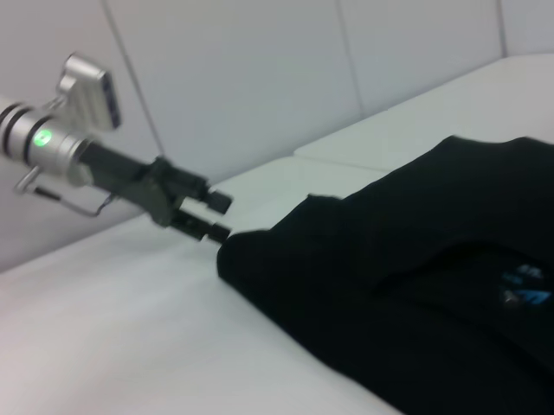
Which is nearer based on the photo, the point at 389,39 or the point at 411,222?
the point at 411,222

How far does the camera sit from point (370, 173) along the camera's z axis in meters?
0.70

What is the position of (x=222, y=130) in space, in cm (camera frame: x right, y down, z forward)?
(-9.8, -12.9, 86.8)

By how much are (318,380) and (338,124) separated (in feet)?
2.30

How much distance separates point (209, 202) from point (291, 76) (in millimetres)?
427

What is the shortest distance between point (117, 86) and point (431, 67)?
62.8 cm

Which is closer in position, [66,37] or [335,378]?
[335,378]

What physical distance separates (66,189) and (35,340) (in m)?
0.32

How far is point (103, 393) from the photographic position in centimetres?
39.4

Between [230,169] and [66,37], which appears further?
[230,169]

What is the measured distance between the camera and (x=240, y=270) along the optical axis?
0.51 m

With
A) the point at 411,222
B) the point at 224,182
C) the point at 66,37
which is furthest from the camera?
the point at 224,182

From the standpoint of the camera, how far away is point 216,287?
0.51 metres

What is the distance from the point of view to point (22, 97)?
28.03 inches

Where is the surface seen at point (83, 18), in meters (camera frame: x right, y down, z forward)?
(-0.274, -0.263, 0.732)

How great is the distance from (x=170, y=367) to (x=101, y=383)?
56 mm

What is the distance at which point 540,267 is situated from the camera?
388mm

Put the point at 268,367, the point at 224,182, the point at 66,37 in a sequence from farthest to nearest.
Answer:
the point at 224,182
the point at 66,37
the point at 268,367

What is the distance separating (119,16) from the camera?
0.76 m

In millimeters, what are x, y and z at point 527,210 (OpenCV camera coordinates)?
(223, 2, 481)

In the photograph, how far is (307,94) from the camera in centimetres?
93.6

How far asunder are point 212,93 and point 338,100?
0.817 ft

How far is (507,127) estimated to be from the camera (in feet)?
2.38
